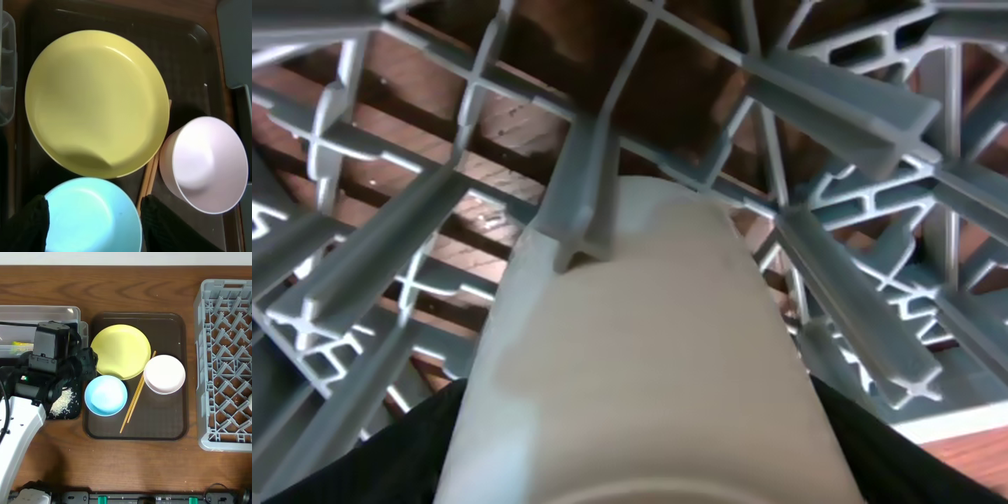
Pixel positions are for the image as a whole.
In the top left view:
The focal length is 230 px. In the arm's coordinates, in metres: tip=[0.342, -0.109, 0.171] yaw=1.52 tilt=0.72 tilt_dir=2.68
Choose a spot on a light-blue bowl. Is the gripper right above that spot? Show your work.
Light-blue bowl: at (88, 206)
Spot straight below the gripper: (41, 183)
Gap right in the image ≈ 0.055 m
Gap up in the image ≈ -0.026 m
Image right, in the arm's axes = (cos(yaw), sin(yaw)) = (cos(1.52), sin(1.52)) = (0.051, 0.999)
Image up, in the arm's axes = (-sin(yaw), cos(yaw)) = (-0.999, 0.051)
Move = gap right * image right + gap up * image up = 0.055 * (0.051, 0.999) + (-0.026) * (-0.999, 0.051) = (0.029, 0.054) m
Goal = tip + move = (0.342, -0.109) + (0.029, 0.054) = (0.371, -0.055) m
Length of the move = sqrt(0.029^2 + 0.054^2) = 0.061 m
Lined up (within 0.02 m)? 0.061 >= 0.02, so no
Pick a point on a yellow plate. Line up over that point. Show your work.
Yellow plate: at (95, 101)
Spot straight below the gripper: (41, 183)
Gap right in the image ≈ 0.063 m
Gap up in the image ≈ 0.102 m
Image right, in the arm's axes = (cos(yaw), sin(yaw)) = (cos(1.52), sin(1.52)) = (0.051, 0.999)
Image up, in the arm's axes = (-sin(yaw), cos(yaw)) = (-0.999, 0.051)
Move = gap right * image right + gap up * image up = 0.063 * (0.051, 0.999) + 0.102 * (-0.999, 0.051) = (-0.099, 0.068) m
Goal = tip + move = (0.342, -0.109) + (-0.099, 0.068) = (0.243, -0.041) m
Length of the move = sqrt((-0.099)^2 + 0.068^2) = 0.120 m
Lined up already (within 0.02 m)? 0.120 >= 0.02, so no
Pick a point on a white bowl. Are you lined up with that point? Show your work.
White bowl: at (206, 164)
Spot straight below the gripper: (41, 183)
Gap right in the image ≈ 0.231 m
Gap up in the image ≈ 0.025 m
Image right, in the arm's axes = (cos(yaw), sin(yaw)) = (cos(1.52), sin(1.52)) = (0.051, 0.999)
Image up, in the arm's axes = (-sin(yaw), cos(yaw)) = (-0.999, 0.051)
Move = gap right * image right + gap up * image up = 0.231 * (0.051, 0.999) + 0.025 * (-0.999, 0.051) = (-0.013, 0.232) m
Goal = tip + move = (0.342, -0.109) + (-0.013, 0.232) = (0.329, 0.123) m
Length of the move = sqrt((-0.013)^2 + 0.232^2) = 0.232 m
Lined up (within 0.02 m)? 0.232 >= 0.02, so no
